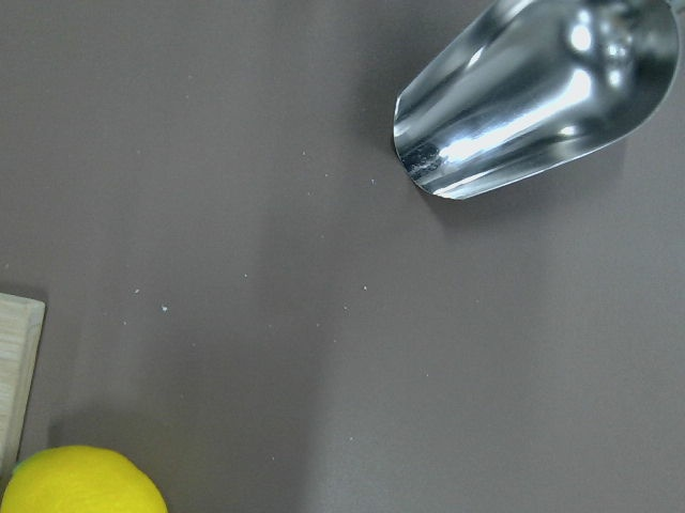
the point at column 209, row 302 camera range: 11.6 inches
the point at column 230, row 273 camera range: 11.6 inches
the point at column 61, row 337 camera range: 11.7 inches
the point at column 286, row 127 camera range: 11.7 inches
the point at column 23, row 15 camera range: 12.0 inches
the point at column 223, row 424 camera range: 11.5 inches
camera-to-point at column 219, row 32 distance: 11.9 inches
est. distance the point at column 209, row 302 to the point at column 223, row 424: 2.8 inches
